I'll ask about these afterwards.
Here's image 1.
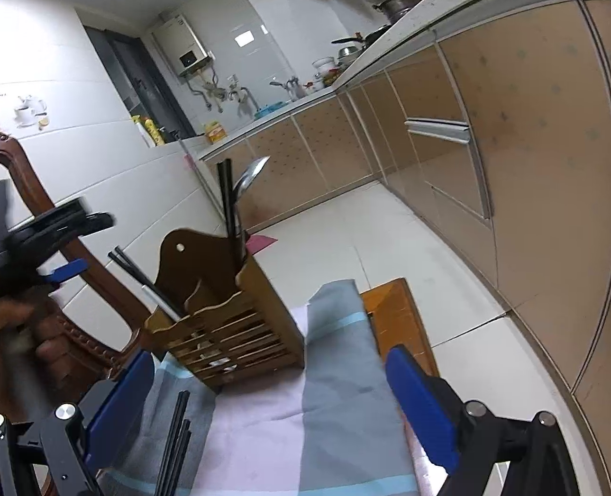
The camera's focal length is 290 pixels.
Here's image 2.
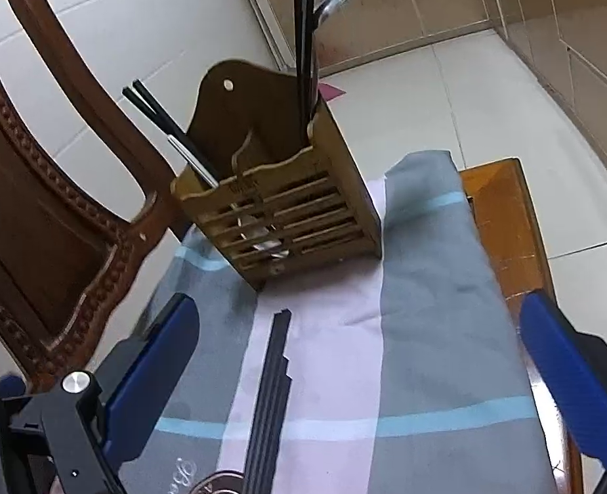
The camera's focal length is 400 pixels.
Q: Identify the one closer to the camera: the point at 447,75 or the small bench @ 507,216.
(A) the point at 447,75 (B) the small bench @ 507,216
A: (B) the small bench @ 507,216
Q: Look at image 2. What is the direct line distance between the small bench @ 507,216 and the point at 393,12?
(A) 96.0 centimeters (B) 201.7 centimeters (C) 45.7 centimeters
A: (B) 201.7 centimeters
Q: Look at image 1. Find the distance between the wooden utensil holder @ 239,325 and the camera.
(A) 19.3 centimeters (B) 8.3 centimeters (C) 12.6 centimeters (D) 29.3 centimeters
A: (D) 29.3 centimeters
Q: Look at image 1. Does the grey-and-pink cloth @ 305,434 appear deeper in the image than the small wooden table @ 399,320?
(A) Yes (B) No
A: (B) No
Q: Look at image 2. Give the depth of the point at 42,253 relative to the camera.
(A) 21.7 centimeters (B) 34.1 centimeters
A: (B) 34.1 centimeters
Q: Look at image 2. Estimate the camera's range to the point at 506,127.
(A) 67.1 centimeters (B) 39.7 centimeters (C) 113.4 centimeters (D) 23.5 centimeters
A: (C) 113.4 centimeters
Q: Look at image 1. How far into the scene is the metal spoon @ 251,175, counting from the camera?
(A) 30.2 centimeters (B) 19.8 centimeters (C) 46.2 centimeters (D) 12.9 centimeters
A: (A) 30.2 centimeters
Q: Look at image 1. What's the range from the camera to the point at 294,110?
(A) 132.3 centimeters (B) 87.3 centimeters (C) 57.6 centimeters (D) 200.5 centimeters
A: (D) 200.5 centimeters
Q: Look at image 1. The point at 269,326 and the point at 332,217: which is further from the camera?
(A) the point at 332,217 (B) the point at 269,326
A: (A) the point at 332,217
